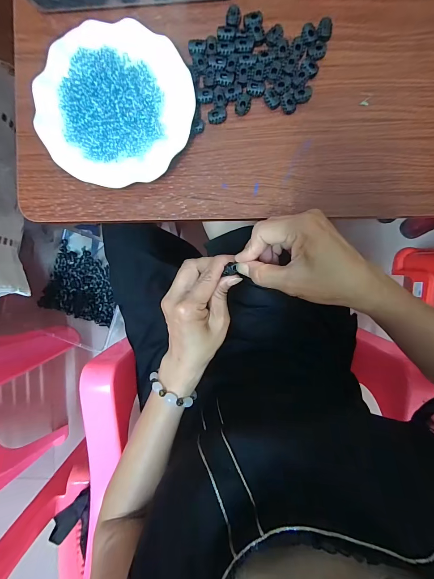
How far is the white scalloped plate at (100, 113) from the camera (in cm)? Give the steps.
Edges: (120, 20), (120, 189)
Real span: about 20.1 cm
Apparent span = 189 - 20 = 169 px
Focal length: about 290 px
Distance = focal length * real span / apparent span = 290 * 20.1 / 169 = 34.5 cm
